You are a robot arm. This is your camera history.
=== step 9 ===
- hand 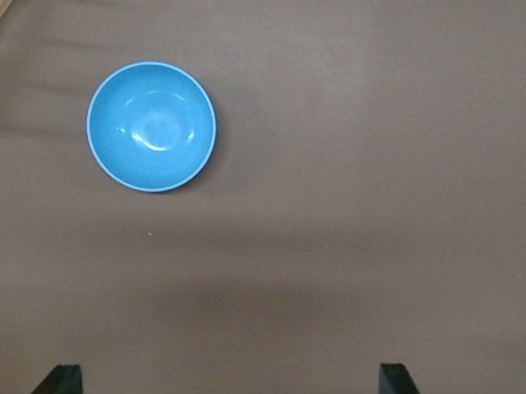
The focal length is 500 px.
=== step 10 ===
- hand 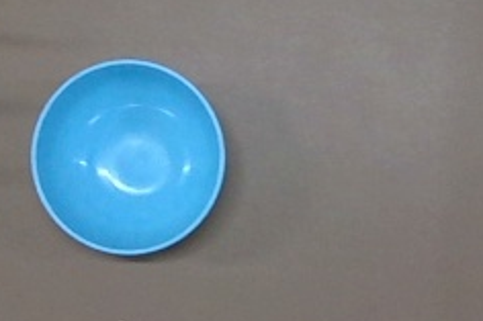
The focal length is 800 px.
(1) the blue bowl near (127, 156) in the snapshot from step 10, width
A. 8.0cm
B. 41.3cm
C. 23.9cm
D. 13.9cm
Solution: D. 13.9cm
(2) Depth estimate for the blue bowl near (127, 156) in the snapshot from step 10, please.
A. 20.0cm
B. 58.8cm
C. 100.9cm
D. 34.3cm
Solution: B. 58.8cm
